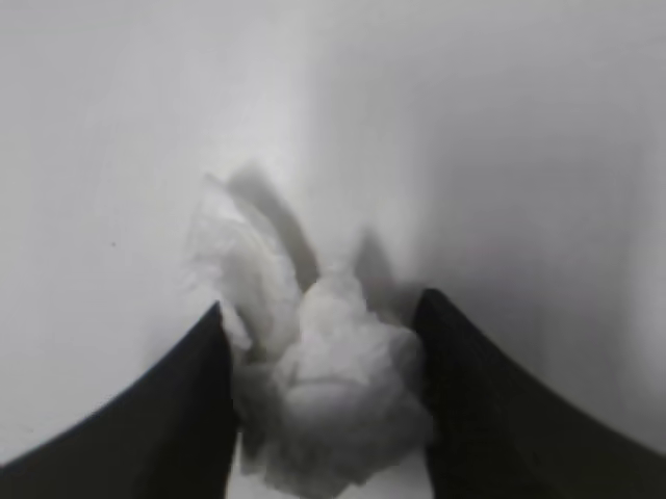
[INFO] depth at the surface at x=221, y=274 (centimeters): 10.6
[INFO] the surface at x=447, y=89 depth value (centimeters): 11.1
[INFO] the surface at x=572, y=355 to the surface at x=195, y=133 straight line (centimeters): 10.1
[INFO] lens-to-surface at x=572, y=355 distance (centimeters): 11.8
